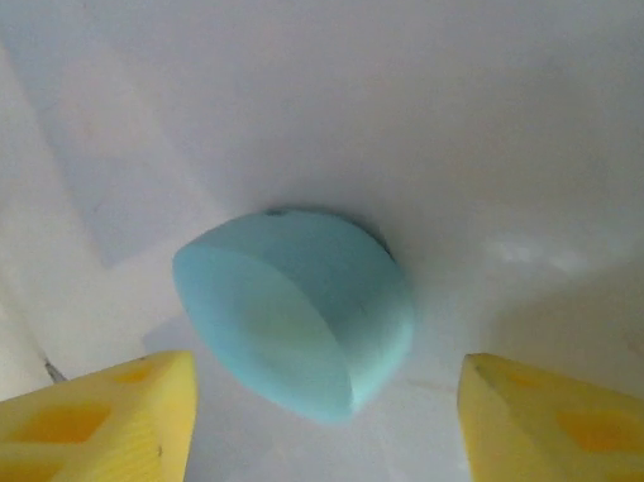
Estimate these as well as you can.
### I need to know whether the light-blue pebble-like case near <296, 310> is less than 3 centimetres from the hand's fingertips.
yes

